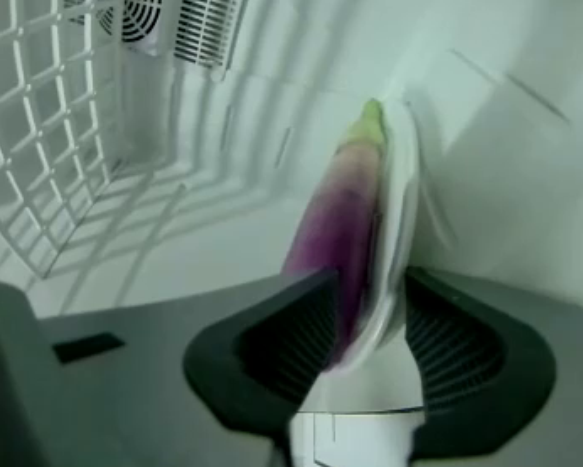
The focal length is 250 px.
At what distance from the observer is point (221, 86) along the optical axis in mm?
210

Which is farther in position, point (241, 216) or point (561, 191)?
point (241, 216)

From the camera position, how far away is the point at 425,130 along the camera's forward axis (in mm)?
126

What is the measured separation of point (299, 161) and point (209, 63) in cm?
12.7

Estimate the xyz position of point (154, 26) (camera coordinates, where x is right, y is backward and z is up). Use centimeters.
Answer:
(-12.8, -16.6, 15.5)

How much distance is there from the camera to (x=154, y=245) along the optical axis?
0.818 ft

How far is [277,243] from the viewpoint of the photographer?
0.909ft

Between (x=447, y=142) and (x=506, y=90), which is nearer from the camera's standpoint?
(x=506, y=90)

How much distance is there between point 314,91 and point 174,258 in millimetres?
197

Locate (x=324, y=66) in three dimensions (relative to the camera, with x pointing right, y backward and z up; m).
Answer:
(0.020, -0.175, 0.132)

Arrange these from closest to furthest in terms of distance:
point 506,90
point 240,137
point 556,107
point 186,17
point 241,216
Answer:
point 556,107
point 506,90
point 186,17
point 240,137
point 241,216

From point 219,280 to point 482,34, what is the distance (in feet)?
0.90

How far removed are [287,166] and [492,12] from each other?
0.23 m

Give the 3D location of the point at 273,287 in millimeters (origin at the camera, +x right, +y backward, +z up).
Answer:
(-6, -92, -18)

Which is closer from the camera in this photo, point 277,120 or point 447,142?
point 447,142

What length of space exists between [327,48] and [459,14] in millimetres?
104

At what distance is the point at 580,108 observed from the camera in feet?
0.12

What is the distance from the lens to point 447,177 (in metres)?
0.11

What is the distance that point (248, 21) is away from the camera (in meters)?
0.16

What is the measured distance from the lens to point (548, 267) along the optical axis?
0.05 m

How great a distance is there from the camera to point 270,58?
180 mm

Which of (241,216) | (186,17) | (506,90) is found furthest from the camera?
(241,216)

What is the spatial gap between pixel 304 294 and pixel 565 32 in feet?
0.44
